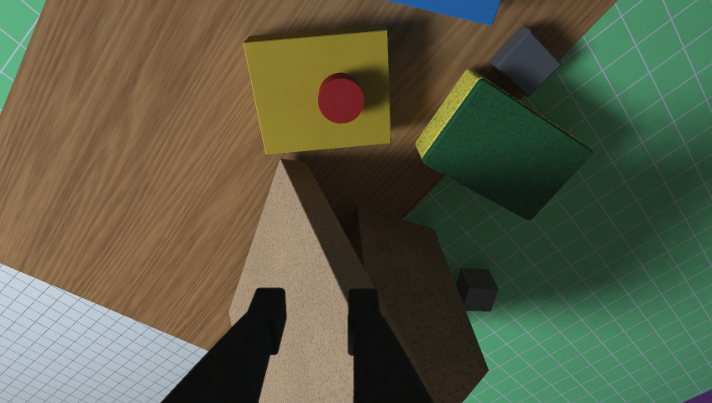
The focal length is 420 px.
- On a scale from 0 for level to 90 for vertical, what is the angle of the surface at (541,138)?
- 0 deg
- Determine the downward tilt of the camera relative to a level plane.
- 59 deg
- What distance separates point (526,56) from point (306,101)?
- 0.150 meters
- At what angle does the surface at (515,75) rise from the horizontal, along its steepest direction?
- 1 deg
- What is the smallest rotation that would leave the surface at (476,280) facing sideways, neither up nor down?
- 0 deg
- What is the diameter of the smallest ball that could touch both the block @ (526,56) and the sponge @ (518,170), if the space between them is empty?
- 0.005 meters
